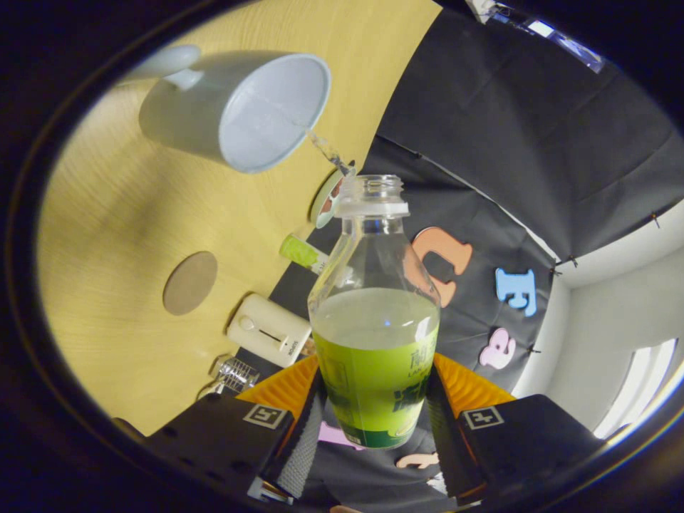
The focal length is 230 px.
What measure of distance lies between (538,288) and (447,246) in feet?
2.427

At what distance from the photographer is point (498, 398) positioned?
0.068 metres

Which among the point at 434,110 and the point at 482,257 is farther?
the point at 482,257

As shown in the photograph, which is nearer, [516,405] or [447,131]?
[516,405]

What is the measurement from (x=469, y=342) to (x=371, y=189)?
3.459 feet

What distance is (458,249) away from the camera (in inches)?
35.71

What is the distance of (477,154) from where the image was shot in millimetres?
774

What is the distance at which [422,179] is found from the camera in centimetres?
92.0

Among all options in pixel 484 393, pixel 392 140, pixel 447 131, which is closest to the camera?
pixel 484 393

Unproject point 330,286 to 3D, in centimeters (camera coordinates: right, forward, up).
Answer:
(-0.5, 10.3, -1.5)

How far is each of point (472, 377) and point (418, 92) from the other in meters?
1.029

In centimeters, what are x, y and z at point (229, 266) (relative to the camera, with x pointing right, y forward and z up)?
(-23.2, 43.0, -2.2)

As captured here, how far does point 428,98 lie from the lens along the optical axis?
656 millimetres

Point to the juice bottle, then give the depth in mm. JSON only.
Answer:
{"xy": [373, 342], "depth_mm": 89}

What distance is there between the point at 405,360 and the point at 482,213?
110.4 cm

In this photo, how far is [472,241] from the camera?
0.921 metres

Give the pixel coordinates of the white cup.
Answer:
[238,111]

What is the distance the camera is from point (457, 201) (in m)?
0.914

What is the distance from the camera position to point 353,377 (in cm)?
9.5
